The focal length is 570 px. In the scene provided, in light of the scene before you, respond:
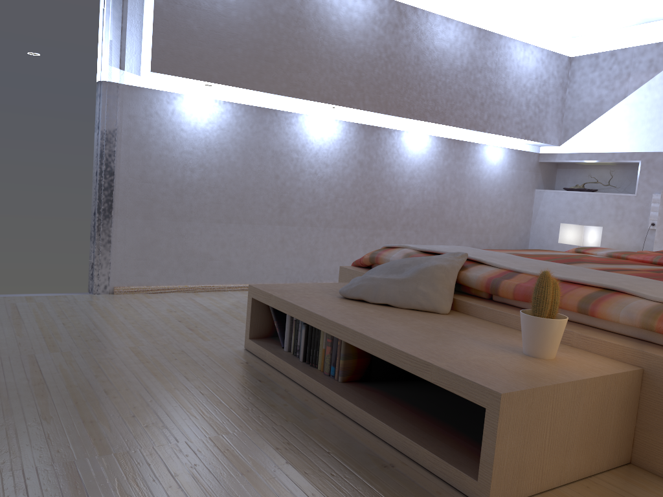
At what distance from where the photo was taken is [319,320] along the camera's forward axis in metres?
2.13

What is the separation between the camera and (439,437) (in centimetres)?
173

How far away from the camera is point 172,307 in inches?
134

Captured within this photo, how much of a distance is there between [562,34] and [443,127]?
1604mm

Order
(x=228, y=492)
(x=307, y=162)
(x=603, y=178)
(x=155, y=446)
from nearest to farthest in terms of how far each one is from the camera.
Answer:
(x=228, y=492) < (x=155, y=446) < (x=307, y=162) < (x=603, y=178)

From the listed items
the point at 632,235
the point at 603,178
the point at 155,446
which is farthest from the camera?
the point at 603,178

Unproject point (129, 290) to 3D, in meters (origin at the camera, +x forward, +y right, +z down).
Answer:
(3.68, -1.29, 0.27)

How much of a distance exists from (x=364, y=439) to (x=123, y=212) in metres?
2.44

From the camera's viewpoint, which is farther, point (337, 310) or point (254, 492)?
point (337, 310)

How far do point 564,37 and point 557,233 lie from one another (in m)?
1.83

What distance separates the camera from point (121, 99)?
3524mm

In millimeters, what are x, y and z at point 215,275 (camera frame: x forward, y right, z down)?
(4004, -811, 187)

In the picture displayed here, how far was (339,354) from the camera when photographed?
2160 millimetres

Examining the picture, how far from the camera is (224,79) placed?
363 centimetres

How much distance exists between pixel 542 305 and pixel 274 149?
2731mm

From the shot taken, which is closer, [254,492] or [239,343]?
[254,492]

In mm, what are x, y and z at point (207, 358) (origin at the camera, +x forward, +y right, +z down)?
(2488, -537, 478)

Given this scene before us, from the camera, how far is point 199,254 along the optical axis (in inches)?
154

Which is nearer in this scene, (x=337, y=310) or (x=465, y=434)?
(x=465, y=434)

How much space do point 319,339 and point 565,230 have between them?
10.7 feet

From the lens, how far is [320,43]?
3.96 metres

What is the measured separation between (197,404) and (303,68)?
8.67 ft

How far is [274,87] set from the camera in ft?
12.5
